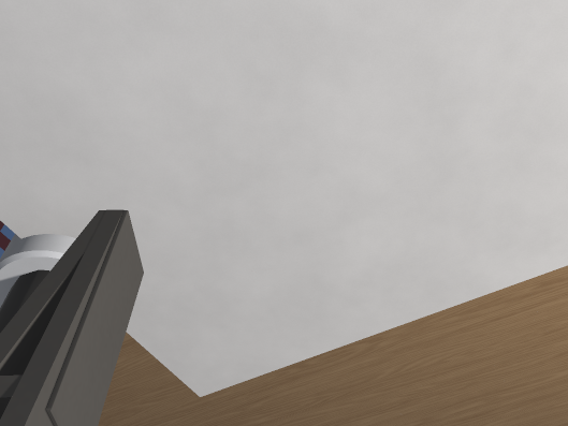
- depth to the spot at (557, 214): 38.2 cm
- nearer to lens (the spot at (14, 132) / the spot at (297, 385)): the spot at (14, 132)
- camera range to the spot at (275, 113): 33.5 cm
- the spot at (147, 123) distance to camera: 34.1 cm
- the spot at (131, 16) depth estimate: 30.1 cm
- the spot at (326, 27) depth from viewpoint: 30.3 cm
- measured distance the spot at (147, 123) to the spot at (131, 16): 6.5 cm
